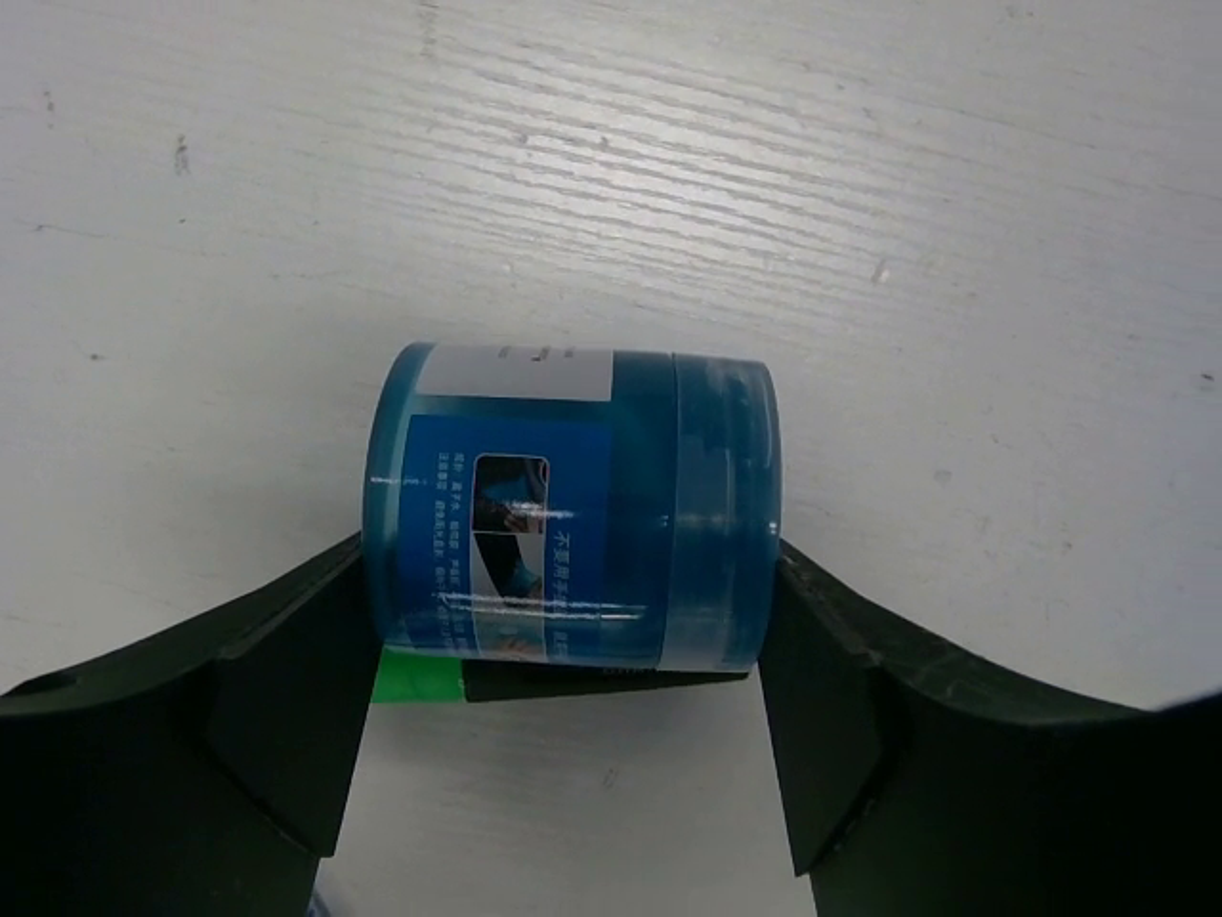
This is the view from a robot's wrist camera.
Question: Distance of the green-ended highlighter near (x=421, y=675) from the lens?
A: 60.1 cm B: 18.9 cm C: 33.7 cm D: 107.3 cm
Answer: B

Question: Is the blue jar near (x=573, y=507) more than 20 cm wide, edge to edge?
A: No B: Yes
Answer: A

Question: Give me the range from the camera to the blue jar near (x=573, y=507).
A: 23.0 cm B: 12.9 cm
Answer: B

